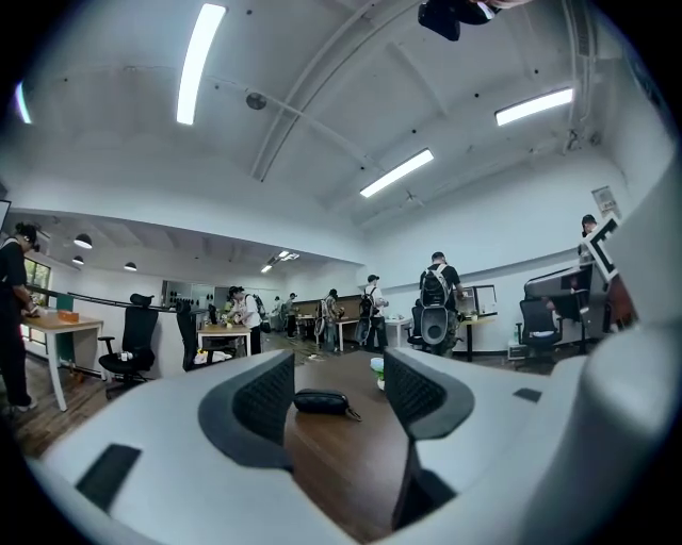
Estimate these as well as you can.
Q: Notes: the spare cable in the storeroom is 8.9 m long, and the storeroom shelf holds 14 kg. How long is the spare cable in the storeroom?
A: The spare cable in the storeroom is 8.9 m long.
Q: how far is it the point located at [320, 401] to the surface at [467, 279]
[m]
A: Around 3.18 m.
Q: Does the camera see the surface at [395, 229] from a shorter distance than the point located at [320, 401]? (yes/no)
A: no
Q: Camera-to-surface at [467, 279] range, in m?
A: Roughly 2.47 m.
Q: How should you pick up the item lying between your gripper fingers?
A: Close the fingers gently around the middle of the black pouch and lift it straight up, so it doesn't slip or get squashed.
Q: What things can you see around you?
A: I can see a small black pouch on a brown table, office chairs, desks, a monitor, ceiling lights and several people, some wearing backpacks.
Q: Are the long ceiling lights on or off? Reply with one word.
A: On
